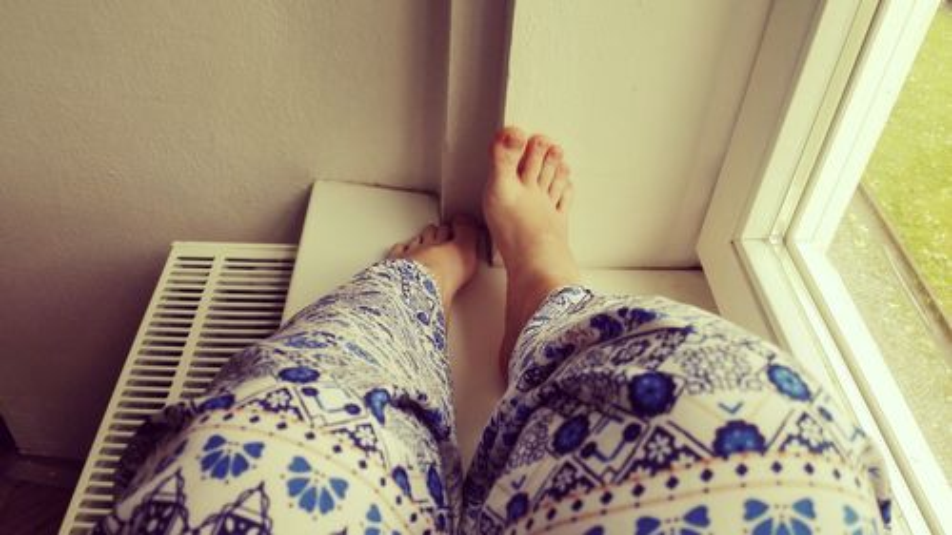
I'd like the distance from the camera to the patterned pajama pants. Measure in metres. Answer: Depth: 0.704 m.
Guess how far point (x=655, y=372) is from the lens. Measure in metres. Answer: 0.669 m or so.
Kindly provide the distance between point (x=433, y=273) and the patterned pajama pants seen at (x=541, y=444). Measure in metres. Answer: It's about 0.337 m.
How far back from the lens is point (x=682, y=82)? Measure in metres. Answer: Roughly 0.954 m from the viewpoint.
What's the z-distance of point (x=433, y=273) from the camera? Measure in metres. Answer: Close to 1.019 m.
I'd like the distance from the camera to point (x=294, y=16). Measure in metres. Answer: That's 1.013 m.
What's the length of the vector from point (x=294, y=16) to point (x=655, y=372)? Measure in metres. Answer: Roughly 0.497 m in a straight line.
